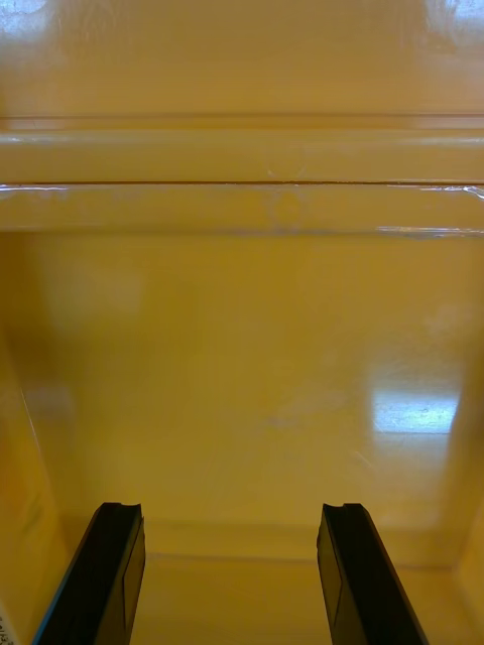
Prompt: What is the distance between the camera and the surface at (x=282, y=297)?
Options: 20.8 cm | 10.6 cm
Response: 20.8 cm

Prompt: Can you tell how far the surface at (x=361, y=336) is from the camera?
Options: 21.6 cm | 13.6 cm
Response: 21.6 cm

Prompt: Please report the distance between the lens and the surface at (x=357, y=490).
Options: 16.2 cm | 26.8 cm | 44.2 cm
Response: 26.8 cm

